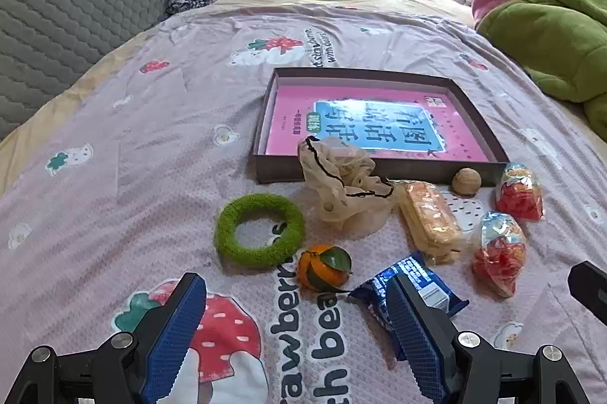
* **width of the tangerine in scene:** 4.2 cm
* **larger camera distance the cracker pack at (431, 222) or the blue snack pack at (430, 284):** the cracker pack
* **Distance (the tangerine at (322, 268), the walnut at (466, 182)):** 18.8 cm
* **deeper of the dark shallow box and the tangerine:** the dark shallow box
